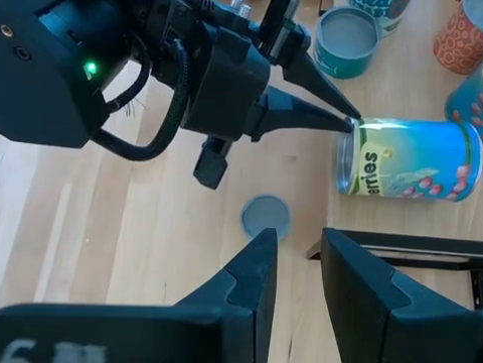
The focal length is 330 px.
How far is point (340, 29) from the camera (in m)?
0.331
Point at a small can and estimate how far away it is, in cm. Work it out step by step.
Pixel: (403, 159)
Edge pixels: (406, 197), (411, 121)
Size in the image = √((411 − 406)² + (197 − 121)²) = 76 px
Physical size ≈ 6.1 cm
Distance from the camera = focal length × physical size ÷ size in the image = 330 × 6.1 ÷ 76 = 26.5 cm
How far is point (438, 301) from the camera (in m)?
0.060
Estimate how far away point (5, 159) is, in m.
0.478
